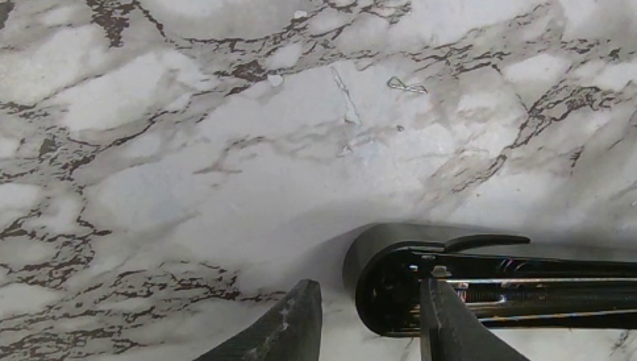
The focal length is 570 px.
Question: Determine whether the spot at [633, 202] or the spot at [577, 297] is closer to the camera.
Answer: The spot at [577, 297]

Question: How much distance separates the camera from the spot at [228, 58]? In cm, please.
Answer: 14.9cm

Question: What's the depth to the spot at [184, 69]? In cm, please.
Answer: 14.6cm

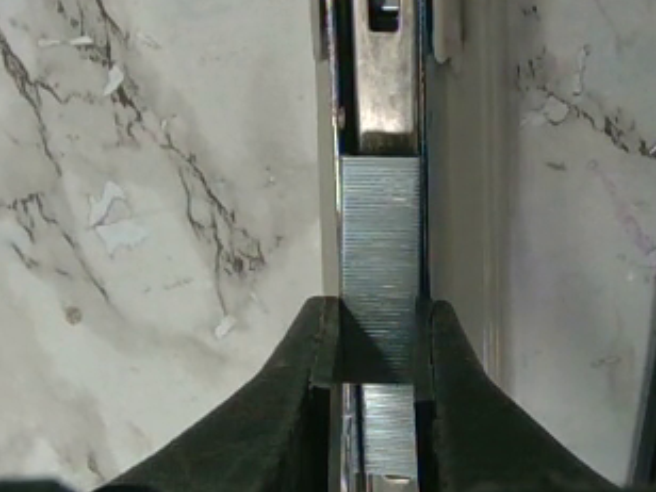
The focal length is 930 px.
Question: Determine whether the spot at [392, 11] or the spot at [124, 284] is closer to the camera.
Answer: The spot at [392, 11]

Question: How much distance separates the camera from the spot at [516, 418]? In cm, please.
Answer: 9.3cm

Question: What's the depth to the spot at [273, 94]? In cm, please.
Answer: 17.8cm

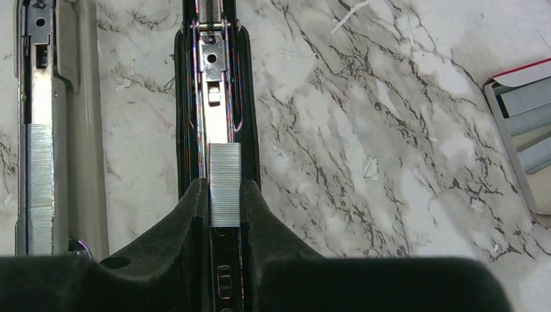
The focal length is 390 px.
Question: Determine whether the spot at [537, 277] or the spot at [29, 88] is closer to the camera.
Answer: The spot at [29, 88]

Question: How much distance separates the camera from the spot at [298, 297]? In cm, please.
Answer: 3.3cm

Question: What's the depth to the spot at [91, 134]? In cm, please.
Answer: 18.0cm

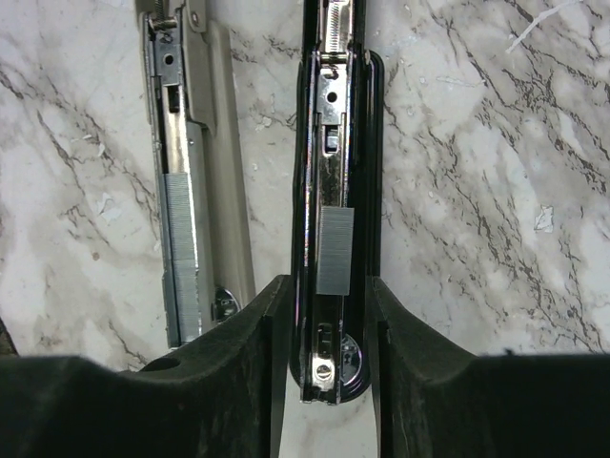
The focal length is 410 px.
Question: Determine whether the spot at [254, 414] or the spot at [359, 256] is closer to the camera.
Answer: The spot at [254, 414]

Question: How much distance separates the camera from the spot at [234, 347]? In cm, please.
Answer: 8.4cm

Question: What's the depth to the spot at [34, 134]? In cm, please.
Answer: 22.3cm

